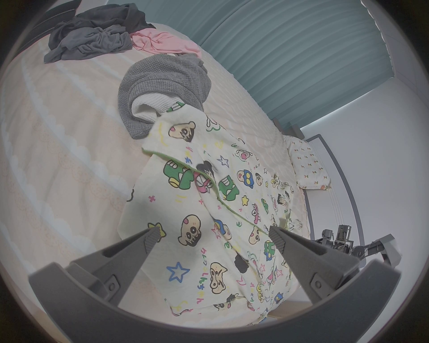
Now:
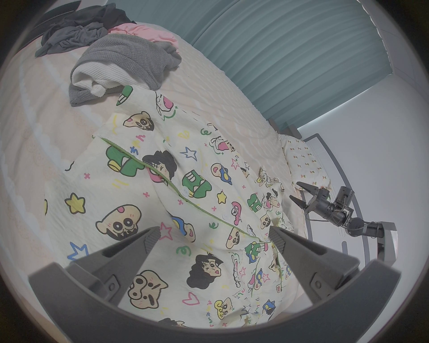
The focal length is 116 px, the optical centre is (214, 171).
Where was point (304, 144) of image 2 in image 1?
[306, 145]
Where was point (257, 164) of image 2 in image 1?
[272, 171]
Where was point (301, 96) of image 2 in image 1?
[304, 98]
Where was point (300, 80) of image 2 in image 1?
[305, 83]
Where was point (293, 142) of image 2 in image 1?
[296, 143]
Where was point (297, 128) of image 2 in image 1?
[300, 128]
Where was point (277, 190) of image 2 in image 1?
[288, 192]
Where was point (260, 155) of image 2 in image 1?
[273, 163]
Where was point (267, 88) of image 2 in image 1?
[273, 90]
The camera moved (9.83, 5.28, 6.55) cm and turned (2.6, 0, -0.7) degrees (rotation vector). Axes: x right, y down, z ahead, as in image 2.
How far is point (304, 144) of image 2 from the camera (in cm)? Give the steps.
In image 1: (306, 145)
Lens distortion: too large to triangulate
Depth ≈ 106.0 cm
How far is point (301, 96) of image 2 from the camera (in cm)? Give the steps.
In image 1: (304, 98)
Lens distortion: too large to triangulate
Depth ≈ 106.5 cm
